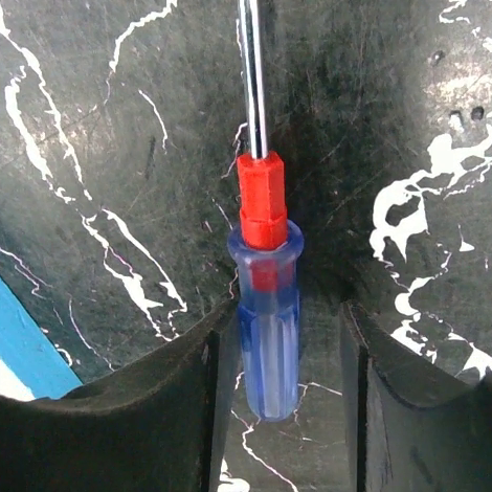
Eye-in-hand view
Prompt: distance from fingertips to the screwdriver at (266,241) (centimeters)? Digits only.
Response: 3.6

